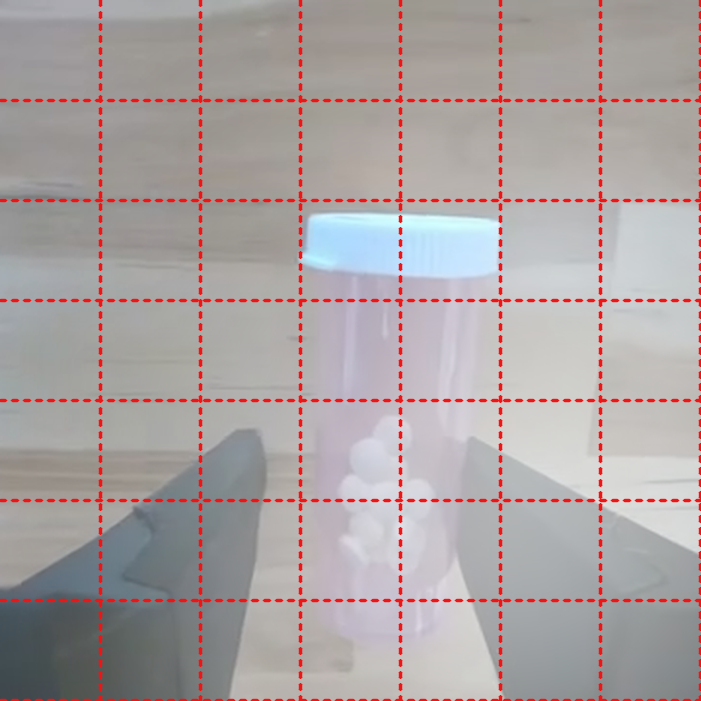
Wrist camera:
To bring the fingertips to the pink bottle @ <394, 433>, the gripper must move 0.1 inches to the right, 0.6 inches up and 0.7 inches back.
